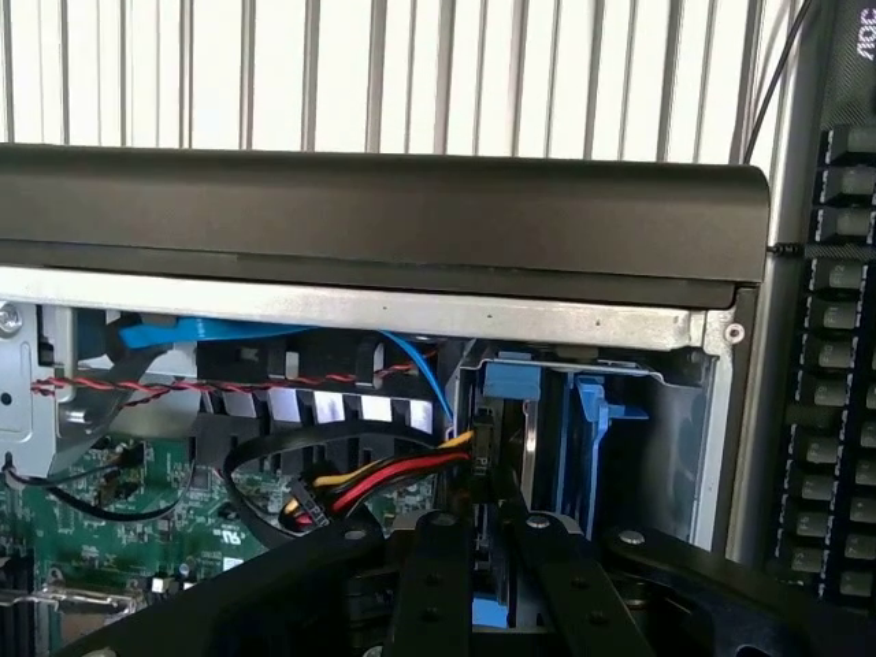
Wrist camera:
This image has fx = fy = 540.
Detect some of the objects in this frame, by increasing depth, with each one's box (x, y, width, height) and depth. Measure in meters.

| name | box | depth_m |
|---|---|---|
| blue plastic drive bracket | [483, 352, 58, 49] | 0.156 |
| blue plastic drive bracket | [576, 376, 71, 163] | 0.169 |
| green motherboard | [0, 441, 433, 212] | 0.335 |

